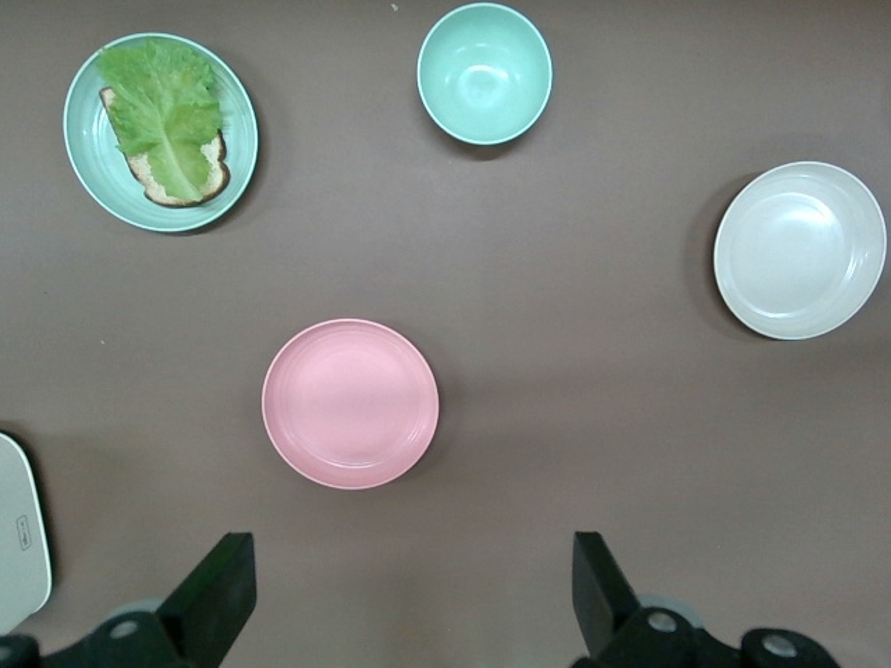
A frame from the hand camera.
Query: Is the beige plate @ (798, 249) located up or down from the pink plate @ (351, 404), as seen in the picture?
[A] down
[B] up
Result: B
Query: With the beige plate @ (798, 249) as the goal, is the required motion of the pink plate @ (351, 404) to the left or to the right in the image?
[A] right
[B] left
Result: A
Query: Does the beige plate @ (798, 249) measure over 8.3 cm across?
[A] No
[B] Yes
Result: B
